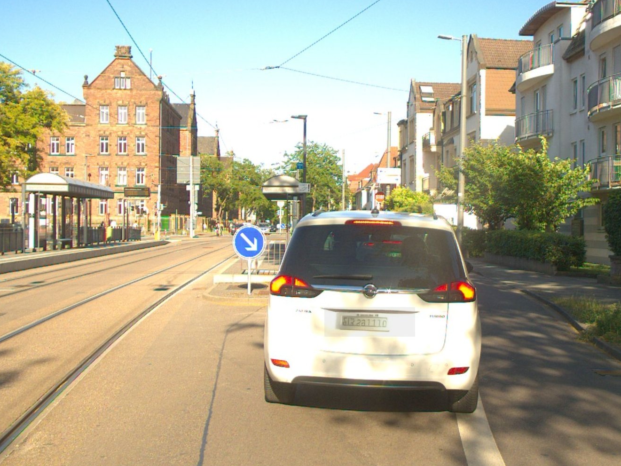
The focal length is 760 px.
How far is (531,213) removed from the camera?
28.7 meters

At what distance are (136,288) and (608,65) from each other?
20.4 metres

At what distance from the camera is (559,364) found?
28.9 ft

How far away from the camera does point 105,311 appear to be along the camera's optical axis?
1345 centimetres

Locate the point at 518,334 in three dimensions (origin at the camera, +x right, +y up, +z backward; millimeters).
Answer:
(3077, -1431, -11118)

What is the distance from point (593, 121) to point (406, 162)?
41801mm

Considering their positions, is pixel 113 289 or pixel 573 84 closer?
pixel 113 289

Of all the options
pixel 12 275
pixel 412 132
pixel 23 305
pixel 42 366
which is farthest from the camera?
pixel 412 132

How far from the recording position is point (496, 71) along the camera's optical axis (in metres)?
49.3

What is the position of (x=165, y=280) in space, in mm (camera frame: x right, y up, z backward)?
(-3868, -1195, -20525)

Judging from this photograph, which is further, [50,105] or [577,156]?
[50,105]

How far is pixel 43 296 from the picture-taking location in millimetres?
16135

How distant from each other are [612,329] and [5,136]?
56.8 m

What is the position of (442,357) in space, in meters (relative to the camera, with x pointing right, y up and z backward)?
(1.01, -0.90, -5.75)

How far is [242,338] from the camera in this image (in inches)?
404

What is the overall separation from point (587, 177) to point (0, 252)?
2323cm

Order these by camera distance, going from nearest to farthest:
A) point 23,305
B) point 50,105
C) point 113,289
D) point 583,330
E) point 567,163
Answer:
point 583,330 → point 23,305 → point 113,289 → point 567,163 → point 50,105

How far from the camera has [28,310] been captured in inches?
531

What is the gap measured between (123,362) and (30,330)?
10.5 ft

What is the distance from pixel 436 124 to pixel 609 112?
38.2 meters

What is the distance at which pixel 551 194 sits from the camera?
27.5 metres

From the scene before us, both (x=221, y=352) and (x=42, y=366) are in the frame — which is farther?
(x=221, y=352)

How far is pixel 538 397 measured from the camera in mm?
7095
